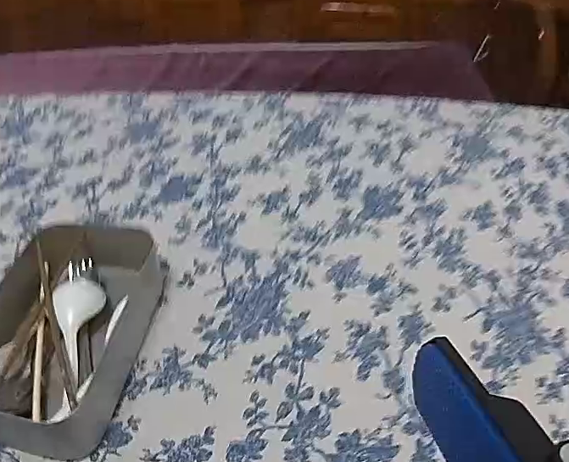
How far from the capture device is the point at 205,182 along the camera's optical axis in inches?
23.67

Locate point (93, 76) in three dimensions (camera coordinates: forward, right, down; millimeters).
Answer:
(1218, -476, -391)

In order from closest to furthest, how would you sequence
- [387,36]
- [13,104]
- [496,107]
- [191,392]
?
[191,392] → [496,107] → [13,104] → [387,36]

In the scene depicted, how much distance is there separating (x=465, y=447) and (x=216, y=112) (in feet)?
2.307

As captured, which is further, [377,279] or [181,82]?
[181,82]

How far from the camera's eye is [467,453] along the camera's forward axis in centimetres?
9.6

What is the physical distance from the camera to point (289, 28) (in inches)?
52.43

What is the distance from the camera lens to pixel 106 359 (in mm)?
346

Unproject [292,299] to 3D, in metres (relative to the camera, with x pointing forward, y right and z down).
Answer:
(0.453, 0.007, 0.060)

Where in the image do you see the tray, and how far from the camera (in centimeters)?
(43, 432), 29.9 centimeters

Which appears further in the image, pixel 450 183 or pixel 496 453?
pixel 450 183

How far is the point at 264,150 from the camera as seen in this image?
25.90 inches

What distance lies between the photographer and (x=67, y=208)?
56.9cm

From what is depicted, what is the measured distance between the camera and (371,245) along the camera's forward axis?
50.9cm

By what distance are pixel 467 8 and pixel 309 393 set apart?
120.7 cm

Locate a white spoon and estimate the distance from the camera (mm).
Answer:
(78, 306), 404 mm

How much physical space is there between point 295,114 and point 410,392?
0.473 metres

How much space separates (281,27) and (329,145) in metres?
0.800

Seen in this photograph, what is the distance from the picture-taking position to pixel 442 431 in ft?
0.357
